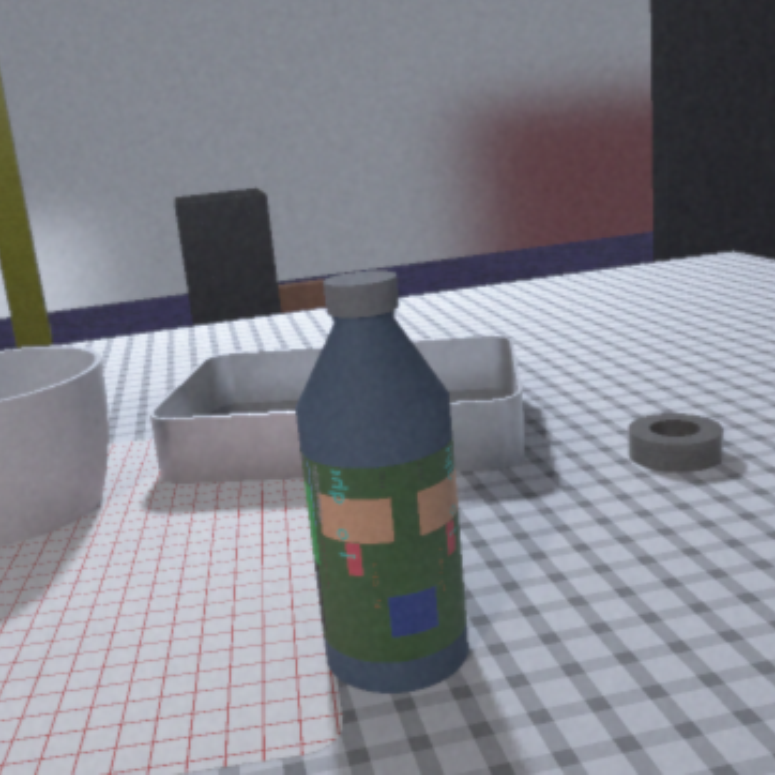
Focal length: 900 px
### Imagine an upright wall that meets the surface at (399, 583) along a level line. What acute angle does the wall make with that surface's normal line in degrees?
~90 degrees

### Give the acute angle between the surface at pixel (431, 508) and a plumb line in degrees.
~0 degrees

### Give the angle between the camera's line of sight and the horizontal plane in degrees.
~17 degrees

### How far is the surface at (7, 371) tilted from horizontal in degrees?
~88 degrees

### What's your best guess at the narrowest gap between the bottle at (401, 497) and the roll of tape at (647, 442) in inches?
~8.4 inches

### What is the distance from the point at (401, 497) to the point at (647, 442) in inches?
~10.8 inches

